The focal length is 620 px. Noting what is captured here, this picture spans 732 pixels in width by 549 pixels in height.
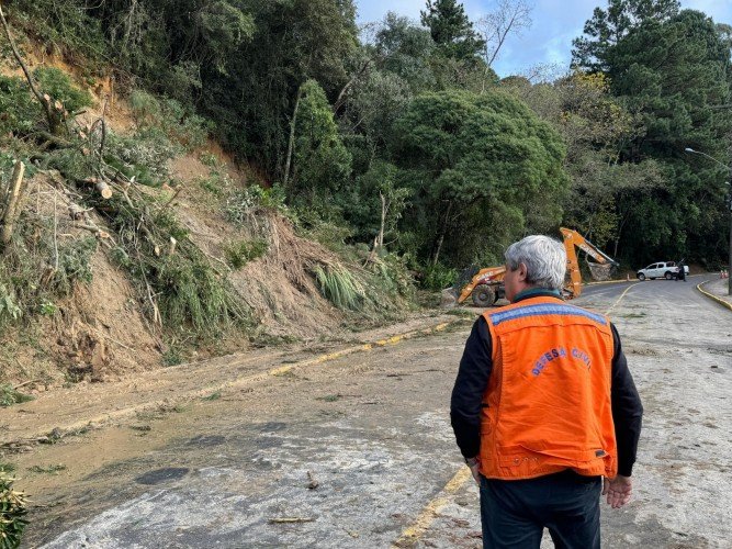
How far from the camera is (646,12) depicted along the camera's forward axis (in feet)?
194

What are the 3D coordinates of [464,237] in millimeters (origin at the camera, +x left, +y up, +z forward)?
(-4149, 1546, 26152)

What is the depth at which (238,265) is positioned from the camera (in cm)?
1270

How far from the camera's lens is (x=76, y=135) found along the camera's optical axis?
1137 centimetres

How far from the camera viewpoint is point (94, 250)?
9551 mm

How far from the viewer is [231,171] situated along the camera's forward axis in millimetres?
21113

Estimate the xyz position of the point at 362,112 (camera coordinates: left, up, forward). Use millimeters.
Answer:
(129, 6286, 24156)

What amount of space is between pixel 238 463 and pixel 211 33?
1588 cm

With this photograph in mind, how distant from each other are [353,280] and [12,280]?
9023mm

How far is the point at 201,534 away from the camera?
383 centimetres

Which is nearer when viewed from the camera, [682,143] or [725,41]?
[682,143]

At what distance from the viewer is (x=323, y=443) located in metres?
5.79

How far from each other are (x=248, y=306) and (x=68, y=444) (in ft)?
21.5

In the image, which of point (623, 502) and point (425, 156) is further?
point (425, 156)

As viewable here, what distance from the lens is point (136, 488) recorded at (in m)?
4.64

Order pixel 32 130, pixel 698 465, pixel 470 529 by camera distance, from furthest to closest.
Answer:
pixel 32 130 → pixel 698 465 → pixel 470 529

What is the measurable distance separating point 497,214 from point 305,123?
8.68 metres

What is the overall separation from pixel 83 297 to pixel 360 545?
6.96 m

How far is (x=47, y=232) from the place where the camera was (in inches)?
354

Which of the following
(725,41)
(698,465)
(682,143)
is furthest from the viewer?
(725,41)

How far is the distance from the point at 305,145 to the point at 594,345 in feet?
62.3

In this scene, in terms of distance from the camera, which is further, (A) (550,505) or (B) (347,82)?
(B) (347,82)

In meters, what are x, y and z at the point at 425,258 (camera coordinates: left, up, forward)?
(-2.44, 0.66, 25.60)
